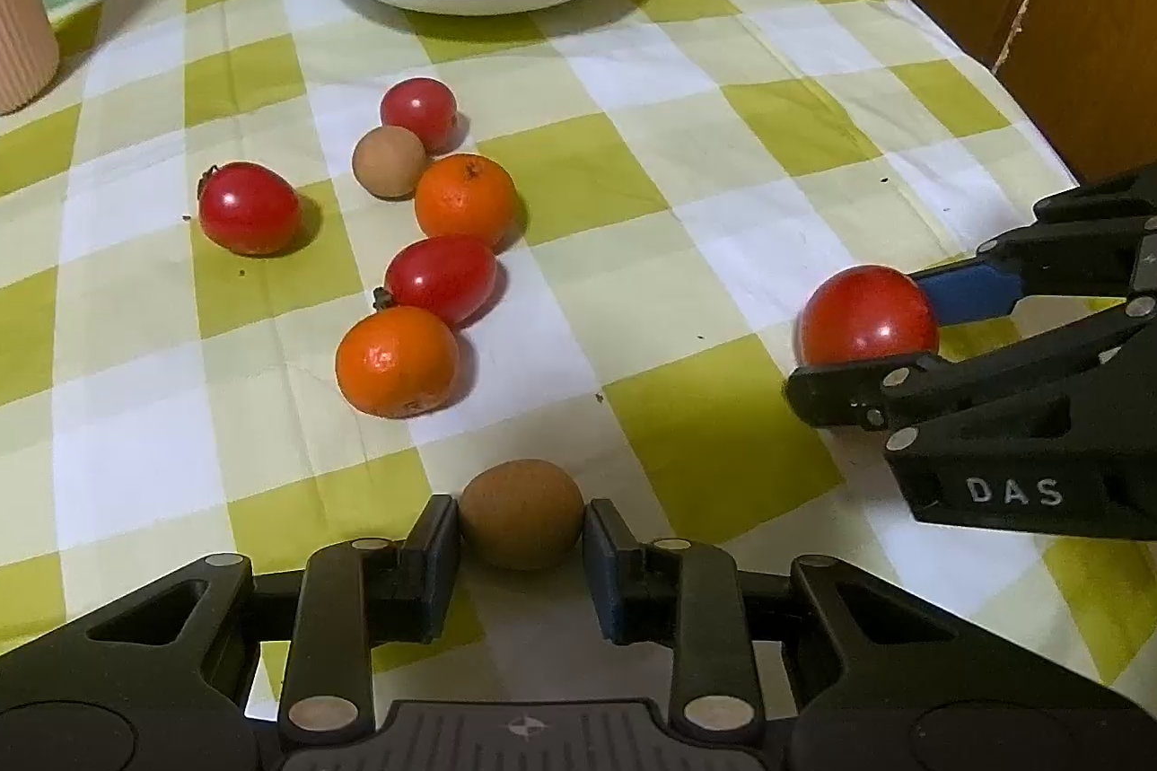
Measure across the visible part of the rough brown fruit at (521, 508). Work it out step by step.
Real span ≈ 2.6 cm
Endpoints: (521, 459), (521, 571)
Apparent span = 571 − 459 = 112 px
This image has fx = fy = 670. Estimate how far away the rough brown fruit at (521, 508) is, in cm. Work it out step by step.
Distance from the camera = focal length × real span / apparent span = 670 × 2.6 / 112 = 15.6 cm
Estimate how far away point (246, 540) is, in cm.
16.3
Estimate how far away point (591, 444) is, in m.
0.185
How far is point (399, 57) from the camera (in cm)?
27.5
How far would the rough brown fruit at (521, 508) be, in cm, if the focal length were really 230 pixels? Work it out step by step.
Distance from the camera = focal length × real span / apparent span = 230 × 2.6 / 112 = 5.3 cm
